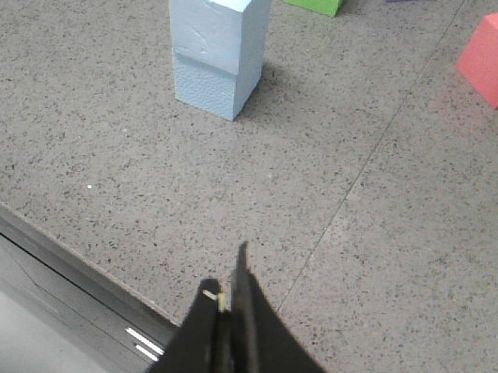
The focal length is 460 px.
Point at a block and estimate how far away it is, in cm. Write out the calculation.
Pixel: (491, 60)
Edges: (490, 14), (490, 104)
Size in pixels = 104 - 14 = 90 px
Real size ≈ 8.0 cm
Distance from the camera = focal length × real size / size in pixels = 460 × 8.0 / 90 = 40.9 cm
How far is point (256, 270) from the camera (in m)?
0.340
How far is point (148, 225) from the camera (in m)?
0.357
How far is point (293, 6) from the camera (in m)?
0.509
